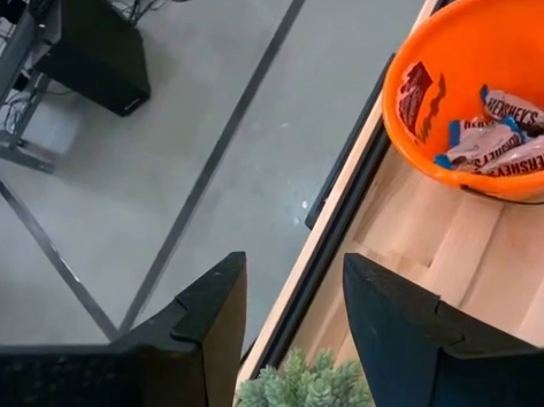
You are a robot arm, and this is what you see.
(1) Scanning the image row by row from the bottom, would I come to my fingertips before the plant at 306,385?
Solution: No.
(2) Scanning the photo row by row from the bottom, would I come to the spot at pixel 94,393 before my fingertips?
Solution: Yes.
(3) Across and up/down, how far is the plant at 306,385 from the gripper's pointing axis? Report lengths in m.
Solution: You'd move 0.025 meters to the right and 0.185 meters down.
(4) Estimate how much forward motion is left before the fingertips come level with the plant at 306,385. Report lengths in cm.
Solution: 13.5 centimeters more.
